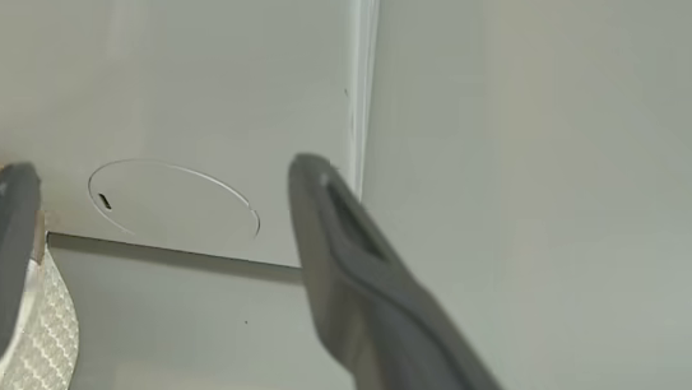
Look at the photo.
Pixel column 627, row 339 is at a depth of 443 millimeters.
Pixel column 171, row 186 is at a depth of 356 millimeters.
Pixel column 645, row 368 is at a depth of 434 millimeters.
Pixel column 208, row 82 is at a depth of 274 millimeters.
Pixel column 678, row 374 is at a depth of 433 millimeters.
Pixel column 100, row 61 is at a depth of 267 millimeters.
